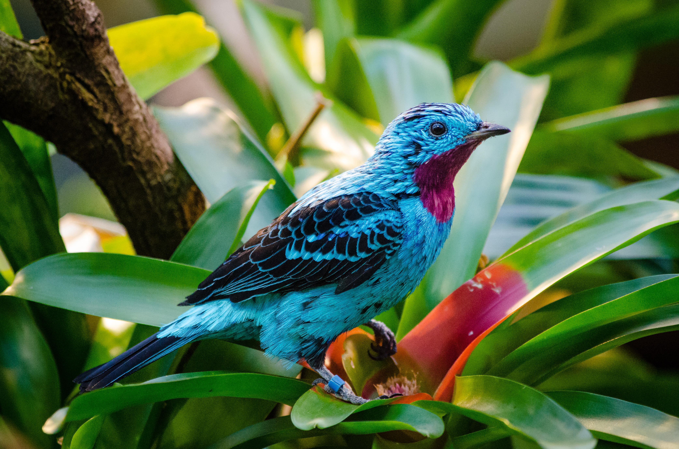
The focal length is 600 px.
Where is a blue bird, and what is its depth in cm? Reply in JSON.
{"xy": [332, 252], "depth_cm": 22.1}
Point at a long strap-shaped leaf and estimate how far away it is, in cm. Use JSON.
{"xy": [187, 389], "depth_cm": 19.7}
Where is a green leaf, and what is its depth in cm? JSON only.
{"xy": [475, 195], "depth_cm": 27.6}
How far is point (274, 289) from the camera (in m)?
0.222
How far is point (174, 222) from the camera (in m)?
0.299
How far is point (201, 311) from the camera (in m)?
0.219
